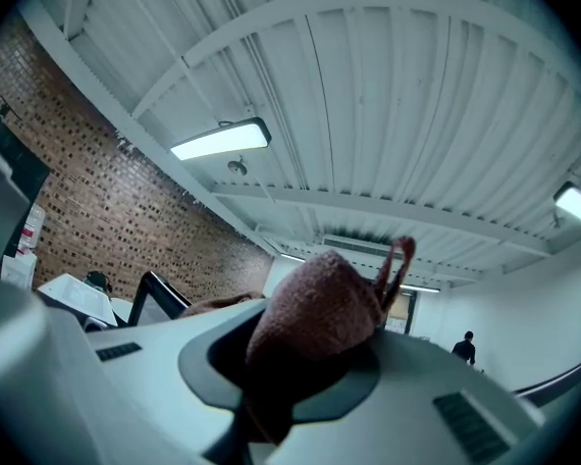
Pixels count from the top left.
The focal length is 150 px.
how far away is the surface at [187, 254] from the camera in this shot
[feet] Around 7.3 feet
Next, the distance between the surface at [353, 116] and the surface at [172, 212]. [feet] Around 7.9 feet
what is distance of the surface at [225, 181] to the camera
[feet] Around 7.5 feet
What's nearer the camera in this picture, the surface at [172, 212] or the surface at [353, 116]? The surface at [353, 116]
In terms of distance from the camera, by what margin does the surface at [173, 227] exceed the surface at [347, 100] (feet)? Around 3.8 feet
